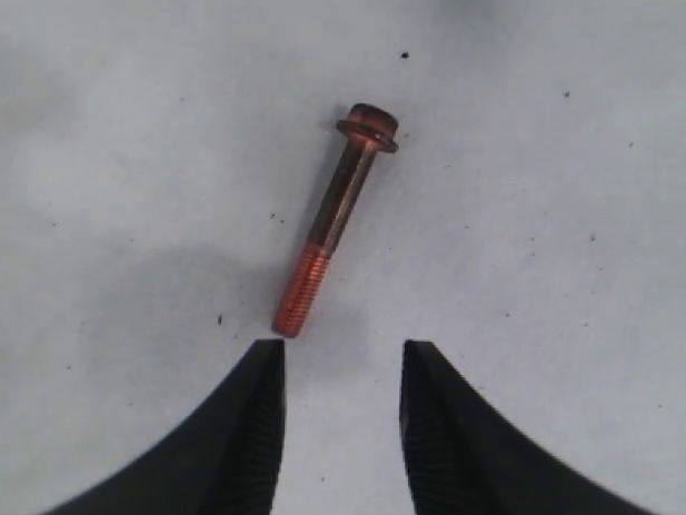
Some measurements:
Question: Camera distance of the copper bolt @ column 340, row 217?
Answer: 16.8 cm.

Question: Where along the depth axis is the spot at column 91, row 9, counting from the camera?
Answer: 15.9 cm.

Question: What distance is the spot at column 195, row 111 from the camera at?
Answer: 16.5 cm.

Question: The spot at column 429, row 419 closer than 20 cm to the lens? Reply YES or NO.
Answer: YES.

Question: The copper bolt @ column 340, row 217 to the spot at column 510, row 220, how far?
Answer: 5.8 cm.

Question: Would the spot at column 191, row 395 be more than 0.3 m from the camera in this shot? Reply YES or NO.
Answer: NO.

